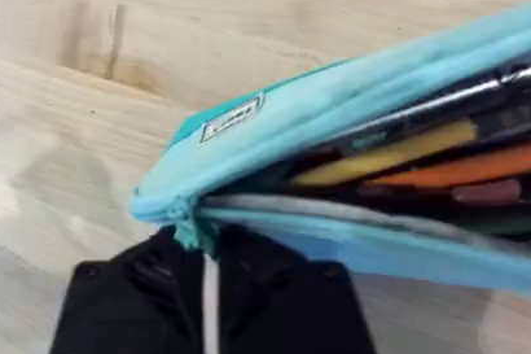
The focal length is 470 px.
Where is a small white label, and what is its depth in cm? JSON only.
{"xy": [248, 109], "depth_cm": 22.1}
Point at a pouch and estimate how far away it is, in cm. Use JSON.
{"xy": [266, 127], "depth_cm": 19.6}
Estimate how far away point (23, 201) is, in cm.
33.3
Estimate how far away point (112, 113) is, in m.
0.298
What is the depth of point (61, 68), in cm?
31.1
